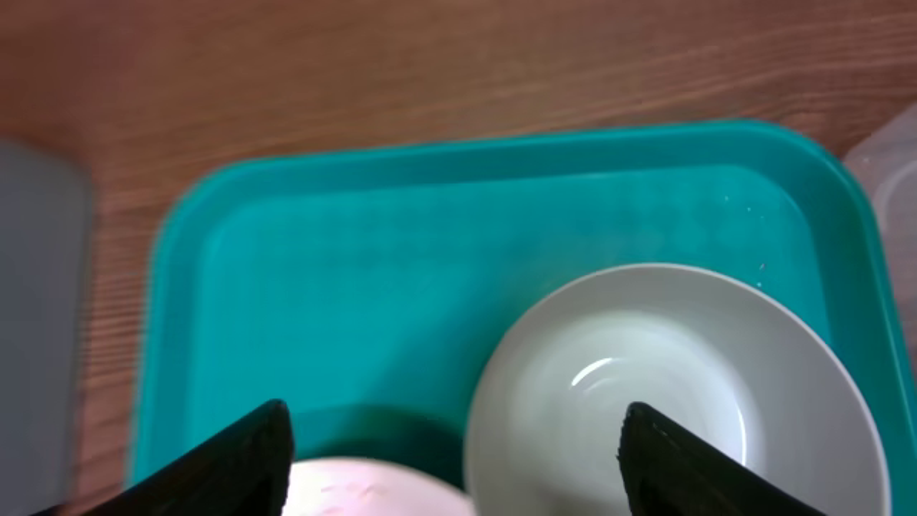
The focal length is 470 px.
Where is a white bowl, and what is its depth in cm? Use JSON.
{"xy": [674, 387], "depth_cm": 18.5}
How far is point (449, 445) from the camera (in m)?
0.196
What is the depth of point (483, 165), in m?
0.214
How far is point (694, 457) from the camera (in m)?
0.069
